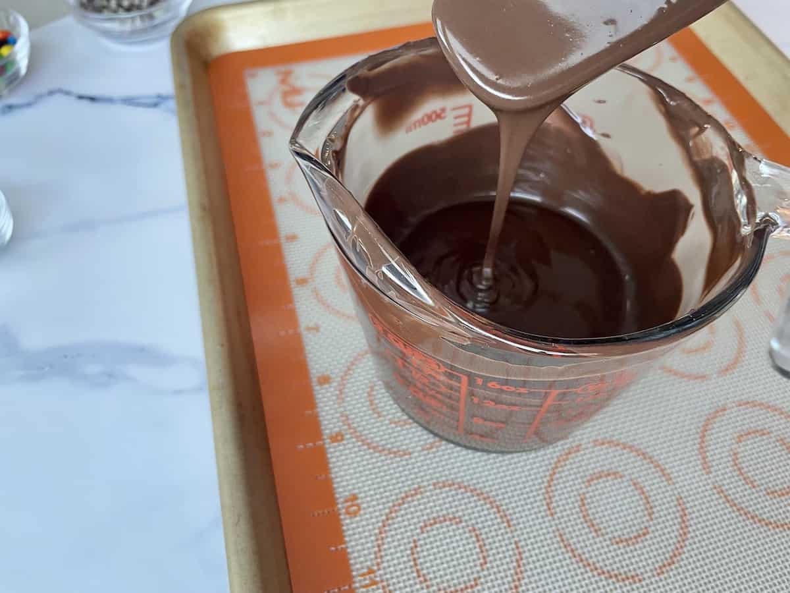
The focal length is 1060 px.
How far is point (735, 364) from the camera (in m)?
0.321
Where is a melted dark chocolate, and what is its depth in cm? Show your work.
Pixel: (538, 232)
Opposite edges: (375, 185), (679, 275)
Span in the image = sqrt((679 - 375)^2 + (275 - 185)^2) = 317 px
True span: about 9.8 cm
Depth = focal length * true span / span in the image = 1060 * 9.8 / 317 = 32.8 cm
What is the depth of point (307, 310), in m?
0.330
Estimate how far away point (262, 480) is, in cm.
29.4
